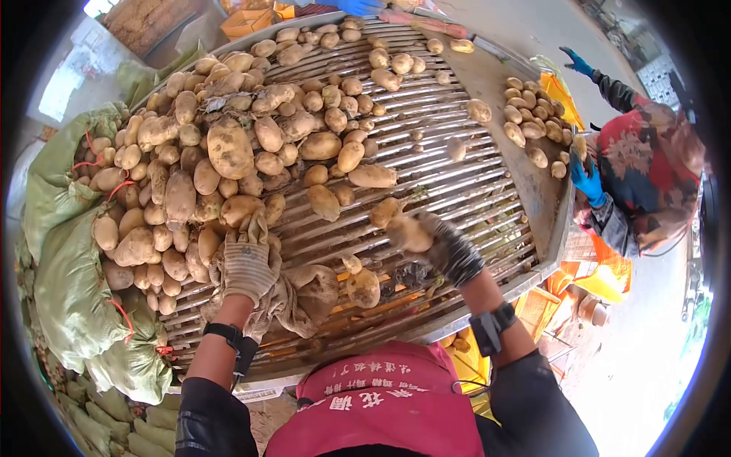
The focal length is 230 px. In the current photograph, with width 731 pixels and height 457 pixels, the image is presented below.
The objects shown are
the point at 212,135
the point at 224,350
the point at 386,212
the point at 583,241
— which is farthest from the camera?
the point at 583,241

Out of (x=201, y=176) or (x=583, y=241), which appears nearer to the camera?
(x=201, y=176)

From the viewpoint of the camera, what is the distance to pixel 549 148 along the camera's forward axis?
1.789 ft

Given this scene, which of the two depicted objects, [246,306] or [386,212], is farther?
[386,212]

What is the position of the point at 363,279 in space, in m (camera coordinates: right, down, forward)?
(0.002, 0.082, 0.426)

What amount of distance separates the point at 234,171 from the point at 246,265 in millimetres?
163

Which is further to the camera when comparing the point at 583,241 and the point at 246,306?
the point at 583,241

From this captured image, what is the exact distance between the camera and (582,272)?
1.051 metres

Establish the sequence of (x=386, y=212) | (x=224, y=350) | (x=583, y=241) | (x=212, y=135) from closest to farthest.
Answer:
1. (x=224, y=350)
2. (x=212, y=135)
3. (x=386, y=212)
4. (x=583, y=241)

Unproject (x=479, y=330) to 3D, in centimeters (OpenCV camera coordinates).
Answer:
(16.6, 13.5, 28.2)

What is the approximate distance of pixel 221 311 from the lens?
305mm

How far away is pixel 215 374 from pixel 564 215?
0.825m

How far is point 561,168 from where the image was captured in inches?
19.33

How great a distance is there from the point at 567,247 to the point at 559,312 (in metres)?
0.466

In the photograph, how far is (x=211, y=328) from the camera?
0.269 metres

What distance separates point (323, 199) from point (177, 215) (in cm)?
29.0

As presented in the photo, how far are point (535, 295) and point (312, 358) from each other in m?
1.397

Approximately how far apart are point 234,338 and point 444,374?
347 millimetres

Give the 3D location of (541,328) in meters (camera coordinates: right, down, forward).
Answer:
(0.685, 0.358, 0.640)

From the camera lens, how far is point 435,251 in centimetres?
38.7

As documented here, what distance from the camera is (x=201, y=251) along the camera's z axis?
377 millimetres

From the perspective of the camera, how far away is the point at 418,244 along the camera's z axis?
1.208ft

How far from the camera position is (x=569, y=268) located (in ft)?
3.861
